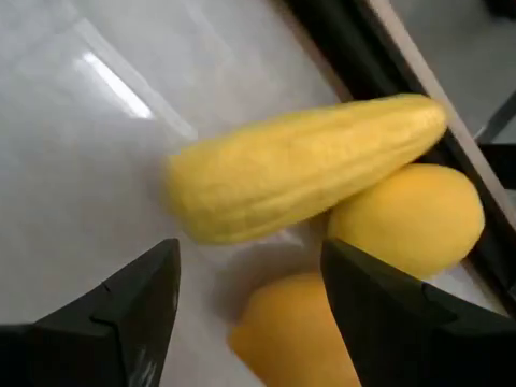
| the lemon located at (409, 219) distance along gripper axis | 0.039 meters |
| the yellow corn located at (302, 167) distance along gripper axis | 0.023 meters |
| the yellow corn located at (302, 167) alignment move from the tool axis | Right by 0.020 meters, then up by 0.022 meters |
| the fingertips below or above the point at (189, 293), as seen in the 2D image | Above |
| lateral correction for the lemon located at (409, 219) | Right |
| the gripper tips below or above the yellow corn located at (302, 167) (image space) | Below |
